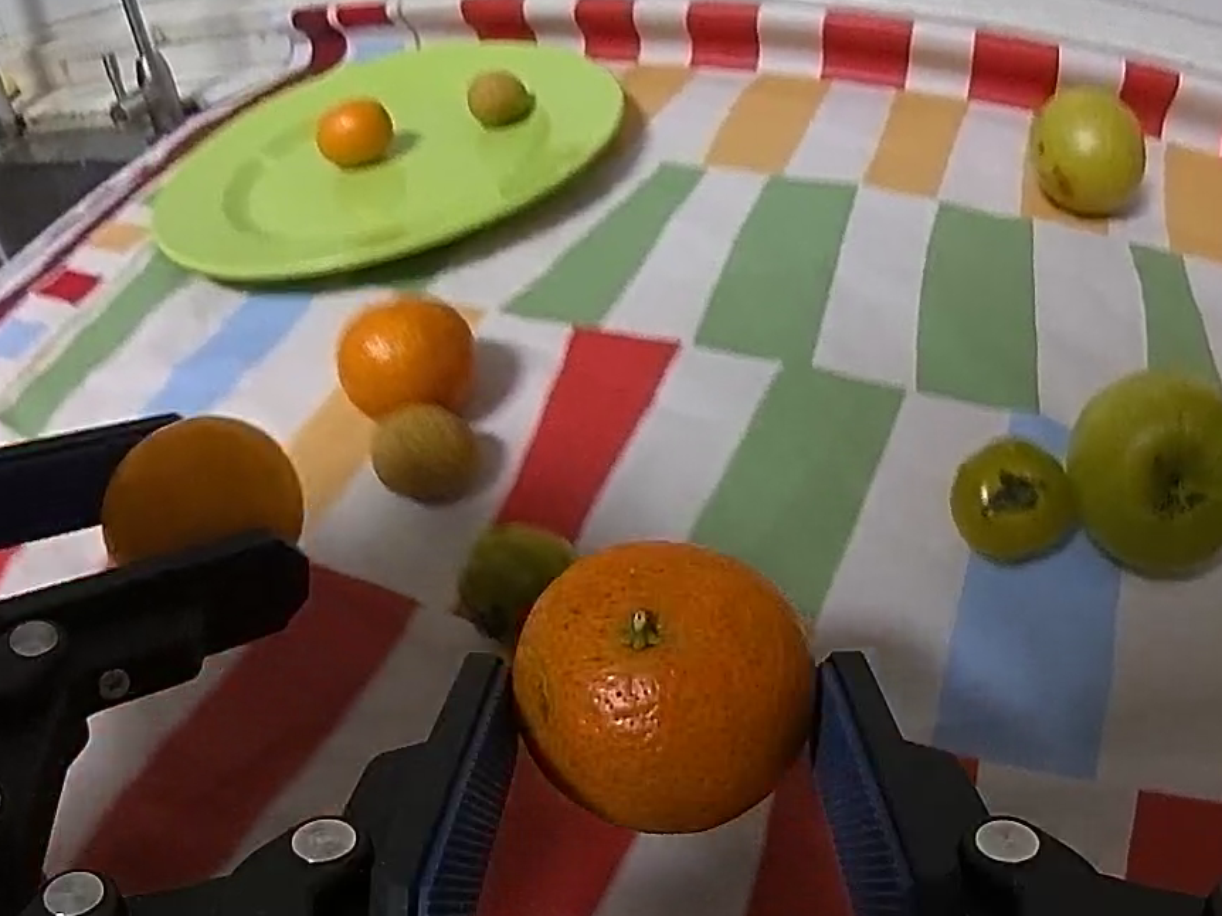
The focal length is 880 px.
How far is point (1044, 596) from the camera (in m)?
0.20
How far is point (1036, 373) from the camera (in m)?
0.25
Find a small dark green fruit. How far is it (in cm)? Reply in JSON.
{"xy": [513, 576], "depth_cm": 18.6}
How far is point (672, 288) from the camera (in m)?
0.29
